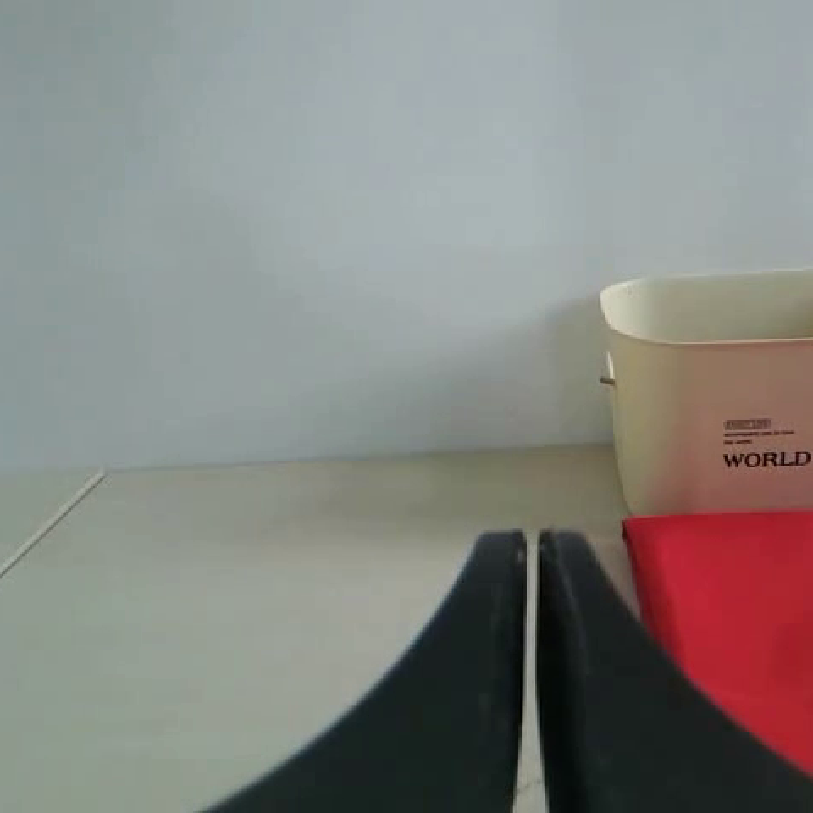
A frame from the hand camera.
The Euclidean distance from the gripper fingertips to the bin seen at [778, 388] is 437 mm.
